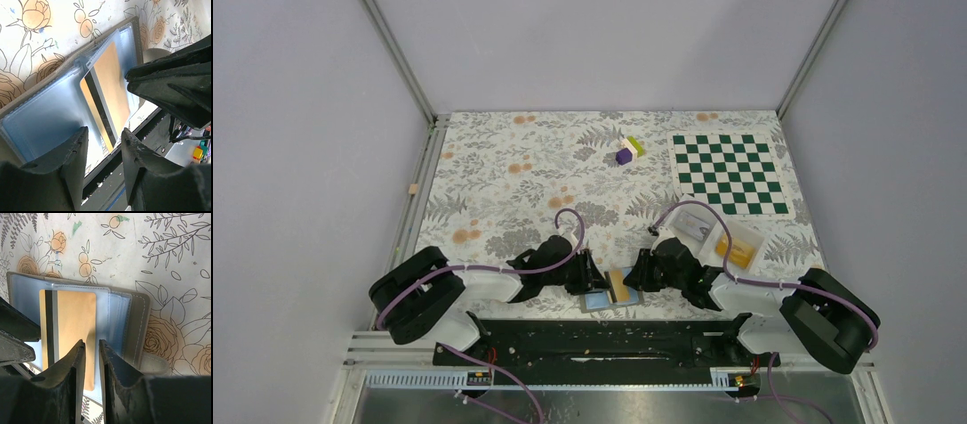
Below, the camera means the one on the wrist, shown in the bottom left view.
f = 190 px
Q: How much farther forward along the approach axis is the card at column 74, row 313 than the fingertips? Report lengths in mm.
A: Counting only the direction the gripper points, the card at column 74, row 313 is ahead of the jaw tips by 22 mm.
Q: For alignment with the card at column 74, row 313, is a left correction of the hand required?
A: yes
